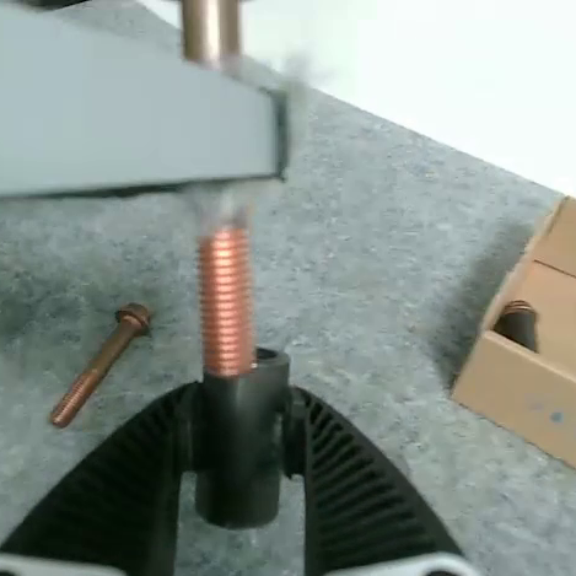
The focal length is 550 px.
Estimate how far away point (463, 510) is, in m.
0.243
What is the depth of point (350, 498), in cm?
9.3
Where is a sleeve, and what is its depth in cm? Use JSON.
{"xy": [237, 461], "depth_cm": 11.0}
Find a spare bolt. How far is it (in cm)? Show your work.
Pixel: (101, 364)
Opposite edges: (48, 419), (145, 307)
Span in pixels = √((145 − 48)² + (419 − 307)²) = 148 px
Actual span ≈ 7.5 cm
Distance = focal length × actual span / span in pixels = 550 × 7.5 / 148 = 27.9 cm
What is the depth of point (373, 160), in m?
0.456
